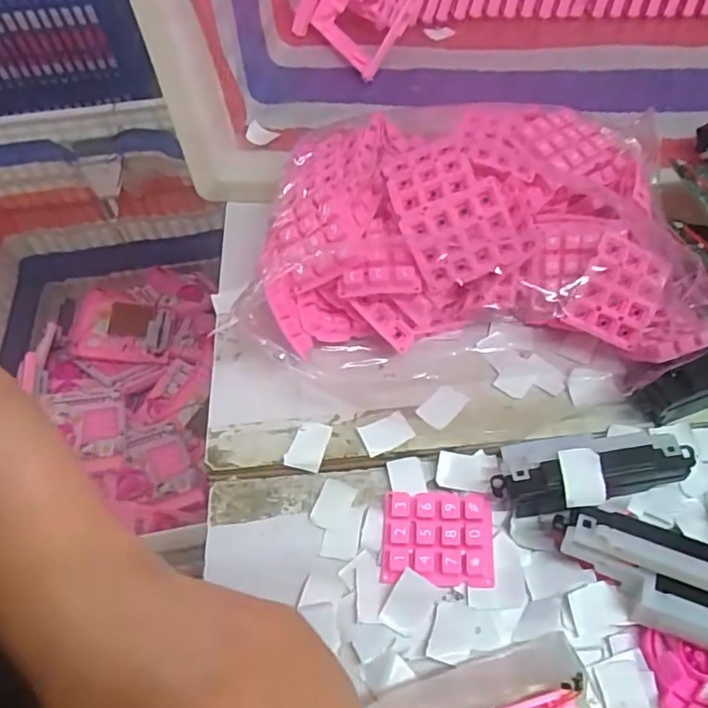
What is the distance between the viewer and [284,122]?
0.515 metres

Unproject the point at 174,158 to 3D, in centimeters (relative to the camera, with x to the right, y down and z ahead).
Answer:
(-33.4, -36.4, 111.7)

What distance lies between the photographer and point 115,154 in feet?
3.634

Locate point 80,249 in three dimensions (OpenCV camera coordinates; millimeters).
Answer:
(-575, -217, 1266)

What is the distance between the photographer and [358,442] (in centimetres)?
33.7

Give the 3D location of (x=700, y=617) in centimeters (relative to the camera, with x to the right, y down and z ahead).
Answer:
(16.2, 12.3, 25.2)

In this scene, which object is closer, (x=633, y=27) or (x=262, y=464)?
(x=262, y=464)

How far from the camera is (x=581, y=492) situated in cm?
28.6

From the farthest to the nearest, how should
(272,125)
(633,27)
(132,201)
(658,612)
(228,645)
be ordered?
(132,201) → (633,27) → (272,125) → (658,612) → (228,645)

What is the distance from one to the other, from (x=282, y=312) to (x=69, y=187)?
100.3 cm

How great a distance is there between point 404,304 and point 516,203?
94mm

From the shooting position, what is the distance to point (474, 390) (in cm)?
35.8

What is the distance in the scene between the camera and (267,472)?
0.338 meters

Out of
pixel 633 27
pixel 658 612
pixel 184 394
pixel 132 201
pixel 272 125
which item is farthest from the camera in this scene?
pixel 132 201

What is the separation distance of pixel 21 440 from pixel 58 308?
119.9 centimetres

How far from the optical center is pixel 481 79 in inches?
22.01

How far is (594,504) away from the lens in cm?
28.6

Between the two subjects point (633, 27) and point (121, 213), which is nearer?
point (633, 27)

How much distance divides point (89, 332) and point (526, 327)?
0.950 metres

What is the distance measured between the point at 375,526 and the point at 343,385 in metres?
0.089

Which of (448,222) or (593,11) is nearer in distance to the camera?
(448,222)

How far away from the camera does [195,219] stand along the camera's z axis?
48.63 inches

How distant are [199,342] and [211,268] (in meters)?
0.258
